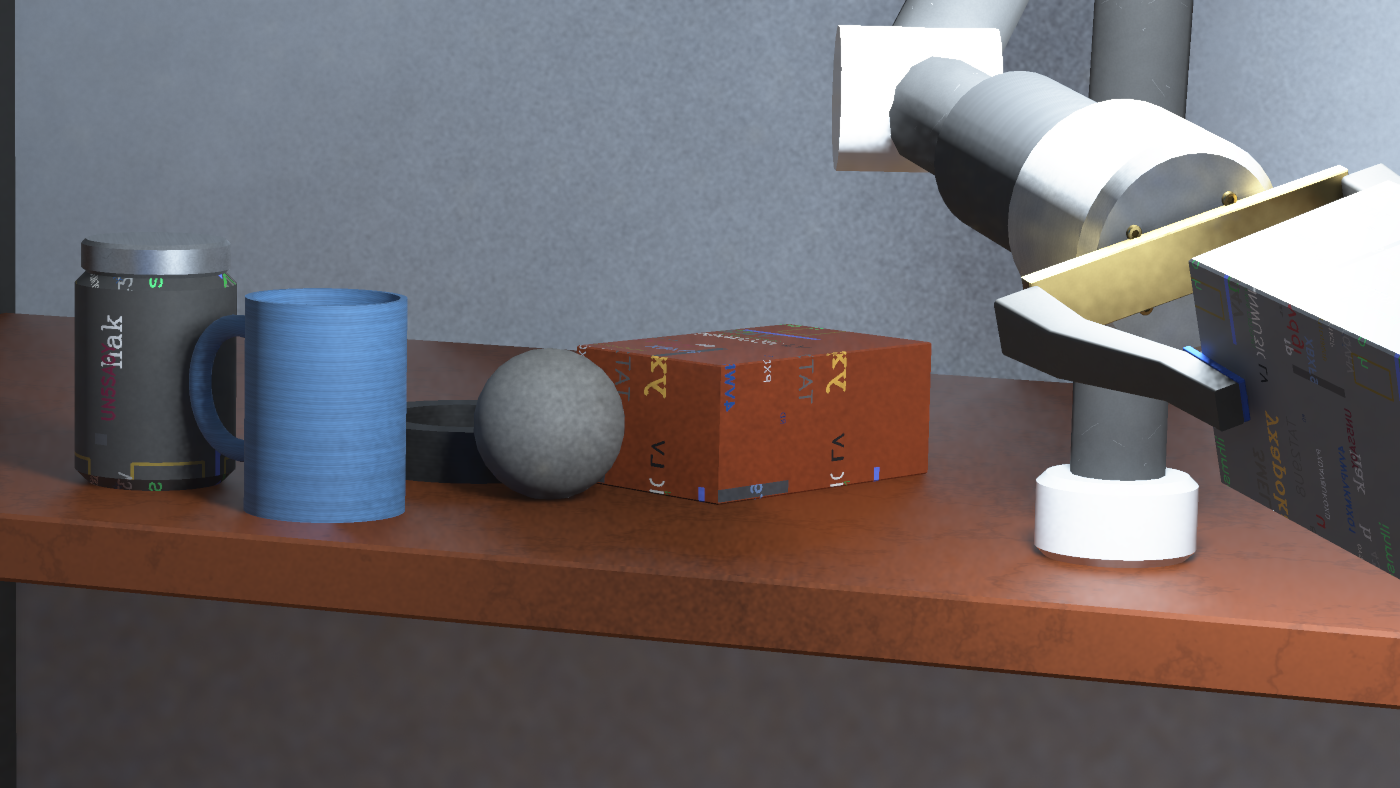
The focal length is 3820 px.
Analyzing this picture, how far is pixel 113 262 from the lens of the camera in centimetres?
171.3

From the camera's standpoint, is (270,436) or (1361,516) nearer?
(1361,516)

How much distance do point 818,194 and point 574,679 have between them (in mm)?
336

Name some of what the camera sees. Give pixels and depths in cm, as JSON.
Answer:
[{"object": "jar", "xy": [150, 358], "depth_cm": 171.2}, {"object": "box", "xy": [766, 411], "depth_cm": 173.9}]

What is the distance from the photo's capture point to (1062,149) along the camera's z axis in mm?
1202

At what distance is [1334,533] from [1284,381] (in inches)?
1.78

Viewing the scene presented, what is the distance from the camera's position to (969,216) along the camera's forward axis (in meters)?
1.271

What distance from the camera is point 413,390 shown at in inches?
81.89

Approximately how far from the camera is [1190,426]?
2008mm

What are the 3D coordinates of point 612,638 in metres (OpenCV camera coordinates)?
(-0.053, 0.148, 2.309)

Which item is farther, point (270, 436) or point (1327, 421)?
point (270, 436)

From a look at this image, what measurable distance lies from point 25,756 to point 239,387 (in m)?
0.482

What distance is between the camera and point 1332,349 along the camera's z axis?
3.405 ft

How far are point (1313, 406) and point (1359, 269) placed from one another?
0.134ft

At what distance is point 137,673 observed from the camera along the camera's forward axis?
242.0 centimetres

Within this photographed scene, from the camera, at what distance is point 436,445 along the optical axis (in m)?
1.766

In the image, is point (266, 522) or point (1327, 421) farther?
point (266, 522)

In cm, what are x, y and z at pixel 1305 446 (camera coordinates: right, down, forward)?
(16.9, 1.5, 107.0)
